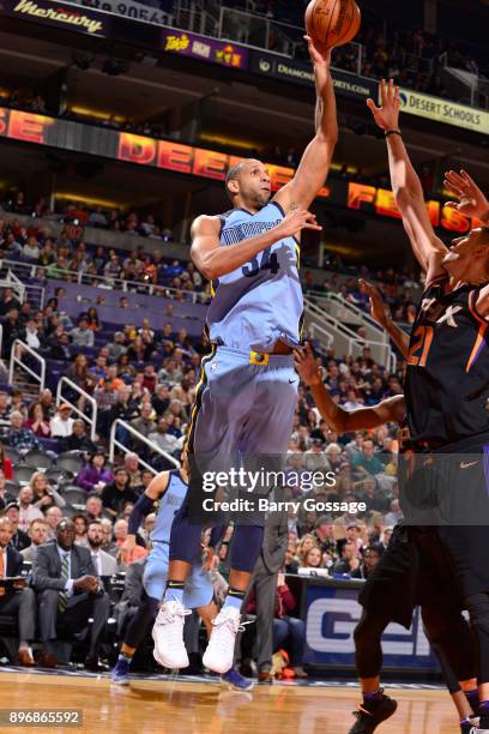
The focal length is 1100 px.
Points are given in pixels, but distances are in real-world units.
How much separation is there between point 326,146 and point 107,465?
34.2 feet

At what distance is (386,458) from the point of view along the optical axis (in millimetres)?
11906

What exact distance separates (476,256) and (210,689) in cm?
557

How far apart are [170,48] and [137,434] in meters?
14.1

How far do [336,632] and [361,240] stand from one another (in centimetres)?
2706

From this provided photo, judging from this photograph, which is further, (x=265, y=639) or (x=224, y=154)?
(x=224, y=154)

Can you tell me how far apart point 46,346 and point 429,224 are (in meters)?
14.1

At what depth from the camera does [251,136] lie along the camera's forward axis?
35.2m

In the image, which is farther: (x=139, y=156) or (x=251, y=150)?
(x=251, y=150)

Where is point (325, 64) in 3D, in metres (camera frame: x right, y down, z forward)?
(0.40, -1.51, 5.51)

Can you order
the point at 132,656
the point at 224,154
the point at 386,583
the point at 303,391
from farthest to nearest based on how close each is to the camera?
the point at 224,154 > the point at 303,391 > the point at 132,656 > the point at 386,583

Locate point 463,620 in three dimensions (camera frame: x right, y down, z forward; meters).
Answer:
(1.07, 1.25, 5.43)

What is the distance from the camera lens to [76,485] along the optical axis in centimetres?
1462

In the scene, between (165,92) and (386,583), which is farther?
(165,92)

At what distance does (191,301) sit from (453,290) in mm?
20732

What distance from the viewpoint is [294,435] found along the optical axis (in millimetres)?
16984

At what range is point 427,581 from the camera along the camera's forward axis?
17.2 feet

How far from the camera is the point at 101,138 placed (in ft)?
94.1

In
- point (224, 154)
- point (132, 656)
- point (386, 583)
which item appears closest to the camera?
point (386, 583)

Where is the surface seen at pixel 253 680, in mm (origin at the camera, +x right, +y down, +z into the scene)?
(83, 2896, 10203)

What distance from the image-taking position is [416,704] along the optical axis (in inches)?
372

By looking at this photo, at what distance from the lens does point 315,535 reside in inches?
511

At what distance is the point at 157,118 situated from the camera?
110 ft
